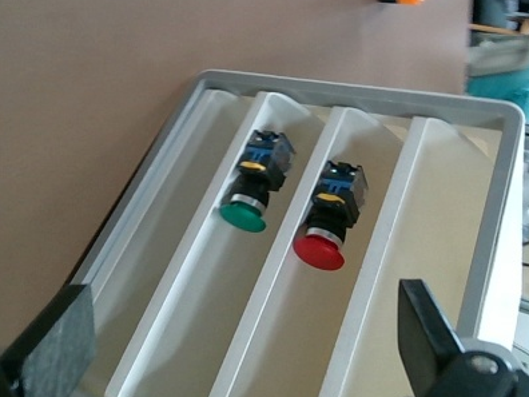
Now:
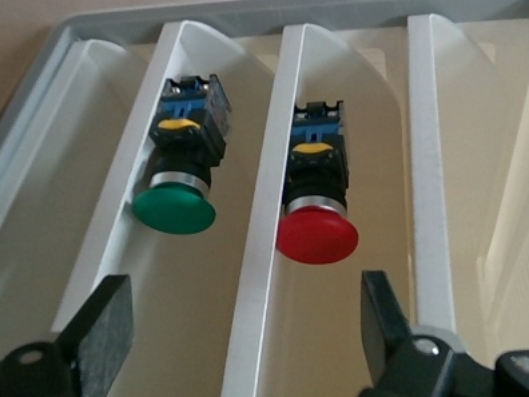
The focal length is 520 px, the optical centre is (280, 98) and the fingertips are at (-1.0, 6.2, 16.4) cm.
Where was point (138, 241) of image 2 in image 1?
[220, 230]
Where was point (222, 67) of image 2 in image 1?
[294, 121]
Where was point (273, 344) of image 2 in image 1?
[282, 310]
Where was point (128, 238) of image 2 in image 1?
[213, 228]
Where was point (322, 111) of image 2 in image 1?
[346, 170]
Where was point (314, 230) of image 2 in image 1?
[315, 250]
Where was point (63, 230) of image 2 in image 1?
[183, 211]
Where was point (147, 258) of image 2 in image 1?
[225, 239]
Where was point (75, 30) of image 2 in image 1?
[207, 82]
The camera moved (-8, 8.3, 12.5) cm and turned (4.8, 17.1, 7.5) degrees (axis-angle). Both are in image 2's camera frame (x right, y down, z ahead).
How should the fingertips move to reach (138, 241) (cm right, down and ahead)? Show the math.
Same point in image 1: (220, 230)
Lens distortion: small
Corrected for the turn = (220, 230) rotated by (-4.8, -17.1, -7.5) degrees = (72, 309)
Disparity in y = 309 − 241 = 68 px
Pixels from centre = 309 − 98 = 211 px
Depth = (focal length × move down − pixels from centre × move ahead) / disparity = (520 × 8.3 − 211 × 12.5) / 68 = (4316 − 2637.5) / 68 = 1678.5 / 68 = 24.7 cm
Right of the camera = (x − centre x) × depth / focal length = (138 − 280) × 24.7 / 520 = -6.7 cm
Down from the camera = (y − centre y) × depth / focal length = (241 − 98) × 24.7 / 520 = 6.8 cm
From the fingertips = (right, down, depth) − fingertips = (-6.7, 6.8, 24.7) − (-1.0, 6.2, 16.4) = (-5.7, 0.6, 8.3) cm
Would closing now pinch that exact spot? no
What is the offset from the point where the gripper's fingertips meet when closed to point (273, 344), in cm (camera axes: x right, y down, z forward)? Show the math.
Same point in image 1: (282, 310)
Lens distortion: small
Corrected for the turn = (282, 310) rotated by (-4.8, -17.1, -7.5) degrees = (153, 380)
Disparity in x = 153 − 273 = -120 px
Pixels from centre = 153 − 280 = -127 px
Depth = (focal length × move right − pixels from centre × move ahead) / disparity = (520 × (-8) − (-127) × 12.5) / (-120) = (-4160 − (-1587.5)) / (-120) = -2572.5 / (-120) = 21.4 cm
Right of the camera = (x − centre x) × depth / focal length = (273 − 280) × 21.4 / 520 = -0.3 cm
Down from the camera = (y − centre y) × depth / focal length = (344 − 98) × 21.4 / 520 = 10.1 cm
From the fingertips = (right, down, depth) − fingertips = (-0.3, 10.1, 21.4) − (-1.0, 6.2, 16.4) = (0.7, 3.9, 5.0) cm
Would closing now pinch that exact spot? no
